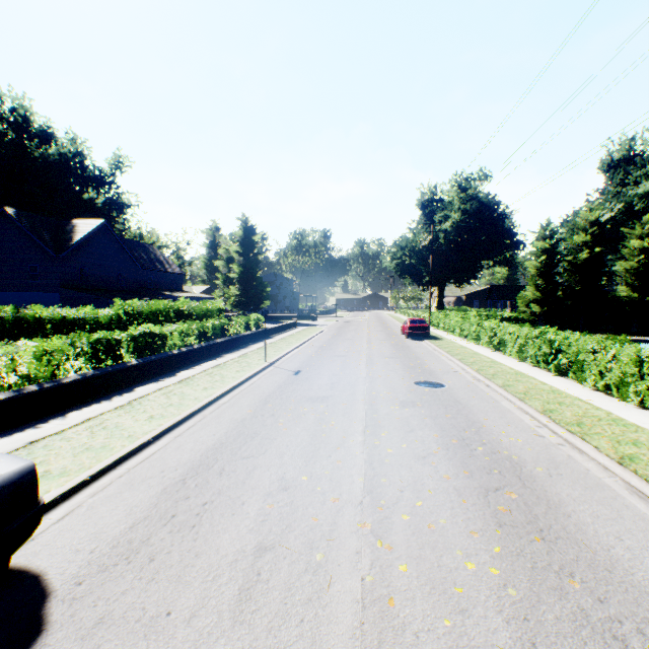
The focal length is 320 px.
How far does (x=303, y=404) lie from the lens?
9.34 metres

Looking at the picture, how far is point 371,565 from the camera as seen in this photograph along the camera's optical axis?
364 centimetres

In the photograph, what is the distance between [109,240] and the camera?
35.2 m

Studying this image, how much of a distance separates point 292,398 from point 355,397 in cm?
195

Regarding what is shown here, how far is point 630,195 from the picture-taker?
4272cm

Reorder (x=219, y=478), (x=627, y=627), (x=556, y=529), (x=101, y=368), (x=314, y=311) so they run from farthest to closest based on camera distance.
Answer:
(x=314, y=311), (x=101, y=368), (x=219, y=478), (x=556, y=529), (x=627, y=627)

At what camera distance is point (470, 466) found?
5.86 meters

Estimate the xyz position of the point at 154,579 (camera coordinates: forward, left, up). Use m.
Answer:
(3.44, 1.80, -2.70)

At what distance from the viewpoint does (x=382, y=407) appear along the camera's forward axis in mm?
9156

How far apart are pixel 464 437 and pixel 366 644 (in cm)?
515

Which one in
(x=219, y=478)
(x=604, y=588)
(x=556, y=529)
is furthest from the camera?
(x=219, y=478)

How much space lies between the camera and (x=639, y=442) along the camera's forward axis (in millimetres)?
6746

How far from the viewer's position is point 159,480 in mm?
5344

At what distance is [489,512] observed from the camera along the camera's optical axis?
4.59m

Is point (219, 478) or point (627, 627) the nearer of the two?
point (627, 627)

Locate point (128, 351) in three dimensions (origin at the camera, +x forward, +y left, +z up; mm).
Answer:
(11742, 7100, -972)

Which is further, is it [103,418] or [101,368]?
[101,368]

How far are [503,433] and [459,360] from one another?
9191mm

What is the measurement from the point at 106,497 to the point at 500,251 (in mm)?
67003

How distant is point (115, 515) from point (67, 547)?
1.99 ft

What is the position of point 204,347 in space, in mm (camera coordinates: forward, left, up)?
(15844, 5867, -1114)

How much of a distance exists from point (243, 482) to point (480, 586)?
3.51 meters

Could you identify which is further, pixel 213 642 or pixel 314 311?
pixel 314 311
